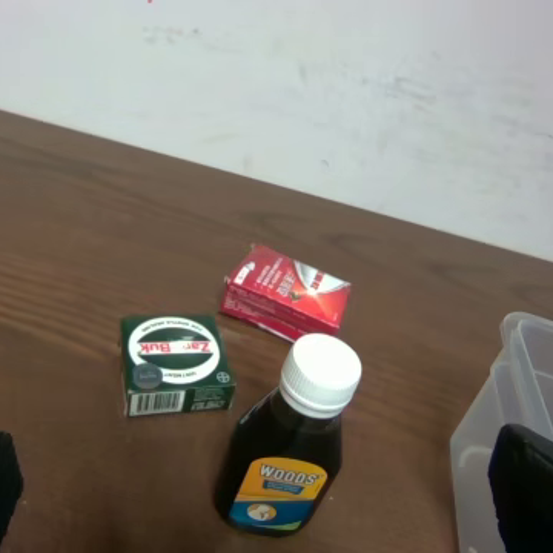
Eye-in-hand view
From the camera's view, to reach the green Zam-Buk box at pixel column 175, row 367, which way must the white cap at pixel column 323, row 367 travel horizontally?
Left.
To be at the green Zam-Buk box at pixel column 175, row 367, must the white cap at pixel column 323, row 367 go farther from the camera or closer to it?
Farther.
